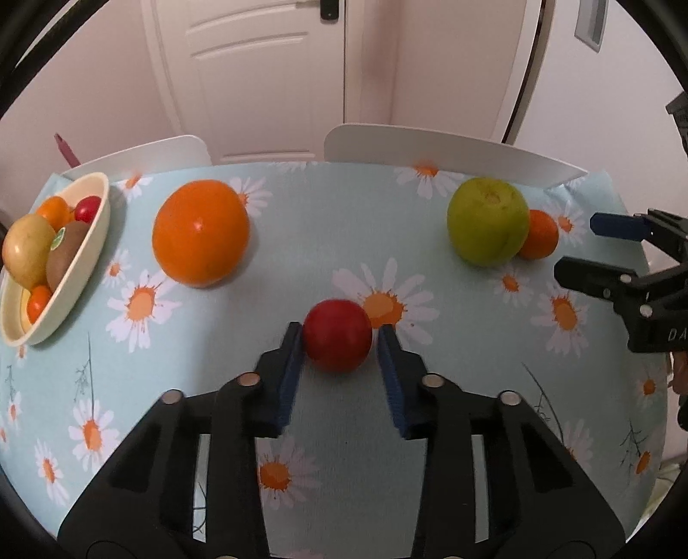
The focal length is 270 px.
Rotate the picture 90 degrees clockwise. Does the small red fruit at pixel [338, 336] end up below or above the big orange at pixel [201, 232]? below
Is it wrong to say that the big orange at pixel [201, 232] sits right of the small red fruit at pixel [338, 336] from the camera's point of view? yes
